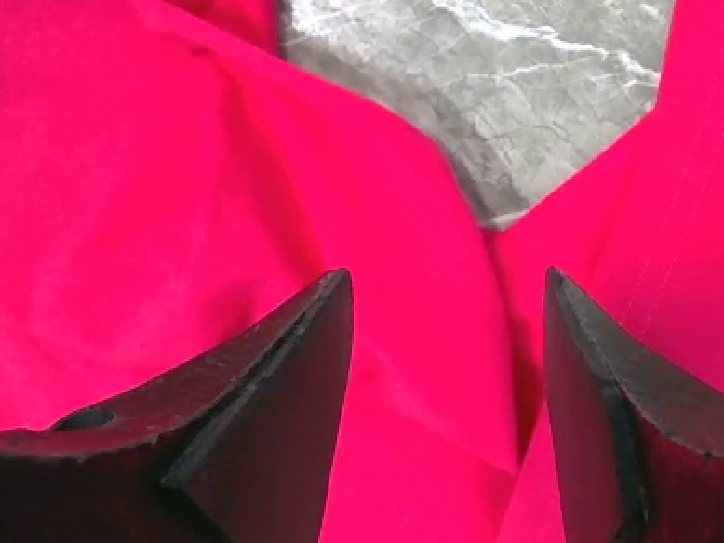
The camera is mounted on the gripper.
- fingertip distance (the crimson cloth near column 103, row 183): 16.8cm
